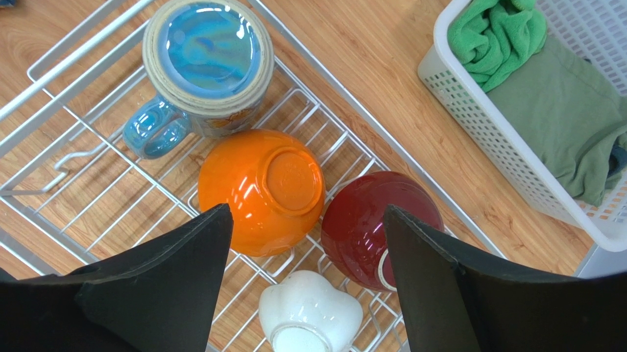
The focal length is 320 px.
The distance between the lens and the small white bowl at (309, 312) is twenty-six centimetres.
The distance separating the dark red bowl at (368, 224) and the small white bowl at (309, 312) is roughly nine centimetres.
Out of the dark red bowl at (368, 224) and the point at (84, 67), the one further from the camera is the point at (84, 67).
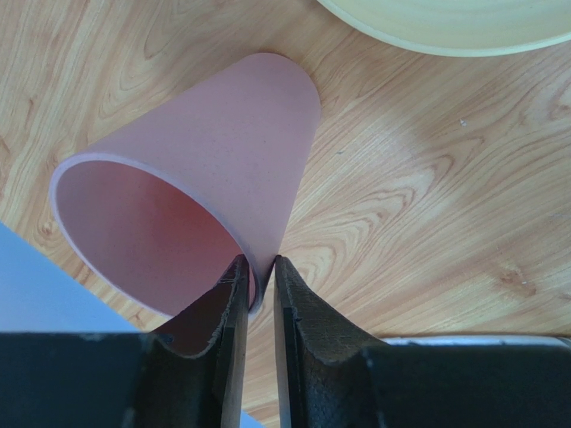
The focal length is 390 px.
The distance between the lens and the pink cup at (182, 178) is eleven centimetres.
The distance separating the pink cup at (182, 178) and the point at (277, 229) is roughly four centimetres.
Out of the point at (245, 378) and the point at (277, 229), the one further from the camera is the point at (245, 378).
